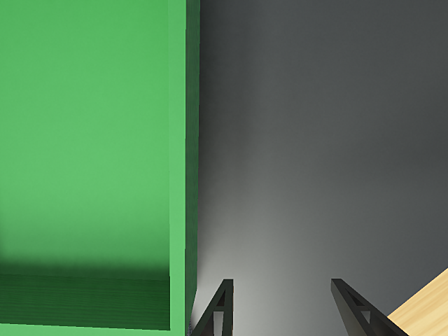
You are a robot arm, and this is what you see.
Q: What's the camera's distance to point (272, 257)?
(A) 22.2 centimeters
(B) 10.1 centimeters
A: (A) 22.2 centimeters
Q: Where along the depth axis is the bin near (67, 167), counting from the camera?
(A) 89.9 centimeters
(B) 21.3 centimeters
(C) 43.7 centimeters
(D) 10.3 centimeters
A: (B) 21.3 centimeters
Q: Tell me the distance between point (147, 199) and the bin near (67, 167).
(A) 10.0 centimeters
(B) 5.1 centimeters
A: (B) 5.1 centimeters
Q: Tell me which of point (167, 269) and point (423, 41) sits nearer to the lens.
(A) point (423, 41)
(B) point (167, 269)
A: (A) point (423, 41)
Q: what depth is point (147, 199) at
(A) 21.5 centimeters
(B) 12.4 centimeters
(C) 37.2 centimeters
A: (A) 21.5 centimeters
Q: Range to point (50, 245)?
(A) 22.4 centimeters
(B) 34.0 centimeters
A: (A) 22.4 centimeters
